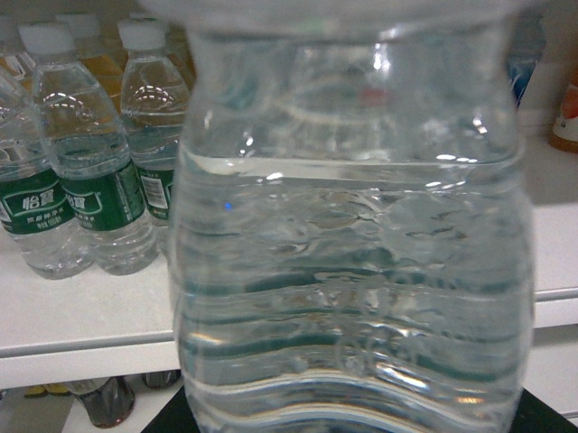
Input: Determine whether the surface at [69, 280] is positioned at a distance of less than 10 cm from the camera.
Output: No.
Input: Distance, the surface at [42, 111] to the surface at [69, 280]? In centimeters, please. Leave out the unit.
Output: 17.2
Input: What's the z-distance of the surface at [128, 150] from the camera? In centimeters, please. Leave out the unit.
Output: 30.3
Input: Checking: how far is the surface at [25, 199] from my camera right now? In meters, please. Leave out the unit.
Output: 0.300
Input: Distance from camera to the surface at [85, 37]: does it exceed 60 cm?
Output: No.
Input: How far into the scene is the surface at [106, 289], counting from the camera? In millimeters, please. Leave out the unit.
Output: 348
